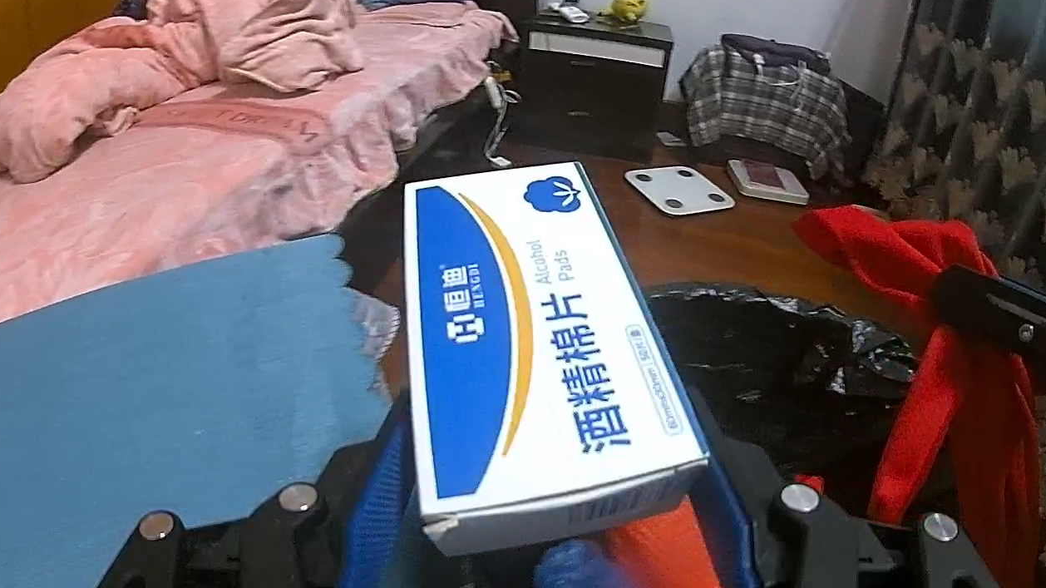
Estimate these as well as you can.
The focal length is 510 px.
**Does the alcohol-pad box measure less than 3cm from side to side? Answer yes or no.**
no

**So which is further, the bin or the alcohol-pad box?**
the bin

